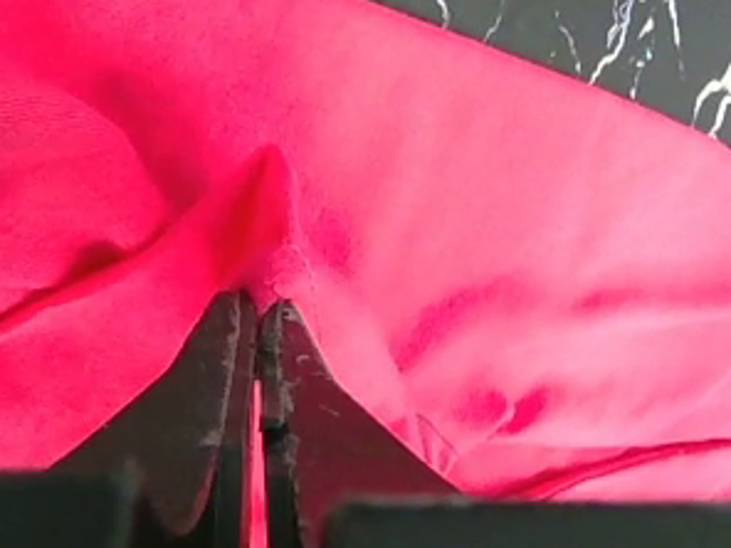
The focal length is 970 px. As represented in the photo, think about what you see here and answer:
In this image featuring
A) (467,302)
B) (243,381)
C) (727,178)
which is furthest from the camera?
(727,178)

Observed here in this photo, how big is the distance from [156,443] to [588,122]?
19.8 cm

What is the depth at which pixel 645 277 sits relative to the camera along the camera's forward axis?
323mm

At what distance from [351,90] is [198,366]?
10.1cm

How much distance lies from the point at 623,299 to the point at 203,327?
0.718 feet

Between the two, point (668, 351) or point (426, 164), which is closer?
point (426, 164)

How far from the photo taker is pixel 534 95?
0.240m

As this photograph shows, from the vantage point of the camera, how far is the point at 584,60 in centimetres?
25.6

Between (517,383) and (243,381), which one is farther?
(517,383)

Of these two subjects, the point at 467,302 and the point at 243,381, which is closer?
the point at 243,381

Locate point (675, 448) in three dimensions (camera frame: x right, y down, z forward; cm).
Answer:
(12.6, 7.1, 41.6)

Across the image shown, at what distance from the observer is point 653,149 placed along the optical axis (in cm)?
28.8

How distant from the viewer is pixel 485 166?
241 millimetres

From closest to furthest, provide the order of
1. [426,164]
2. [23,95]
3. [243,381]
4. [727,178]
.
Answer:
1. [243,381]
2. [23,95]
3. [426,164]
4. [727,178]

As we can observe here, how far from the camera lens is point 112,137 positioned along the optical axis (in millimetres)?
155

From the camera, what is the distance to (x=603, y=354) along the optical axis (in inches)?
12.92

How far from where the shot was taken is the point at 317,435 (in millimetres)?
91

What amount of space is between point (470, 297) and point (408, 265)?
3.2 cm

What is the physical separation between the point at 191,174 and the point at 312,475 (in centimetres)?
10.4

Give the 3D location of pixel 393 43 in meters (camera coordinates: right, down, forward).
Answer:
(0.006, -0.048, 0.198)

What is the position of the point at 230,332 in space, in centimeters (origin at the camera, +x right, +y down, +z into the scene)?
(-1.7, 0.7, 12.4)

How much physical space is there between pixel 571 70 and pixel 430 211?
0.057 m

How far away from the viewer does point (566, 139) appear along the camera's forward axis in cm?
25.8
